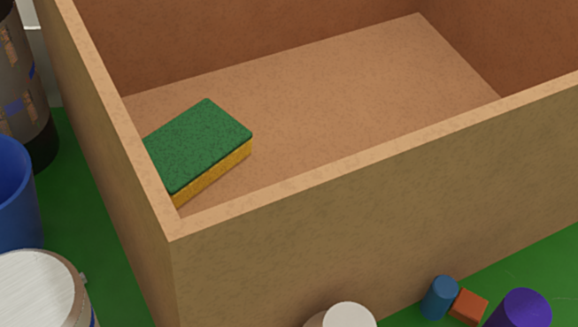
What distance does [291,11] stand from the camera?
60.2 cm

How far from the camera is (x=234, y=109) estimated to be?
1.913ft

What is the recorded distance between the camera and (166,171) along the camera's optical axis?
498 mm

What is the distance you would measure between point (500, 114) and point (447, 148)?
0.031 m

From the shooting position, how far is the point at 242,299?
31.5 centimetres

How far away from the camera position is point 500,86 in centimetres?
61.7

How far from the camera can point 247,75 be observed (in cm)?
61.2

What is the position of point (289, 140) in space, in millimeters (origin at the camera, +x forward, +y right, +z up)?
(564, 0, 20)

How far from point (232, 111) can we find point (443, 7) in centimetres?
25.9

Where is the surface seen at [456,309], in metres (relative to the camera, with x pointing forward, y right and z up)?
(0.463, 0.126, -0.110)

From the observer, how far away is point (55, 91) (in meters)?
0.556

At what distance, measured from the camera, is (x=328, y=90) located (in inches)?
23.95

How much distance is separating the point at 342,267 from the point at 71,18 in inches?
7.69

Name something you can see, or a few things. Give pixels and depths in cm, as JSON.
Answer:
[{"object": "block", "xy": [468, 307], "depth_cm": 46.4}, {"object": "sponge", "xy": [196, 148], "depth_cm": 51.5}]

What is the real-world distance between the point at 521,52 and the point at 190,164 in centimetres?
32.4
